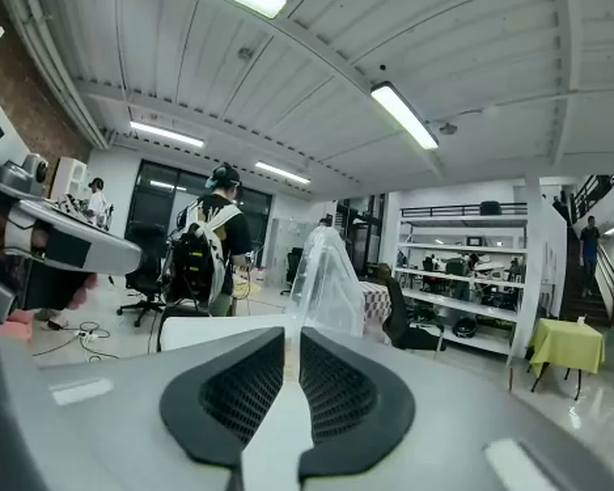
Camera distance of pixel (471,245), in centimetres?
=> About 239.0 centimetres
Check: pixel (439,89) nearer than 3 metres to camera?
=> Yes
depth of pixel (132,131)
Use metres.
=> About 2.755 metres
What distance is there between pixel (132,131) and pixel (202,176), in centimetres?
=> About 176.8 centimetres
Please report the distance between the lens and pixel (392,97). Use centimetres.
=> About 142.0 centimetres
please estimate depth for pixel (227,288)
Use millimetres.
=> About 1159 millimetres
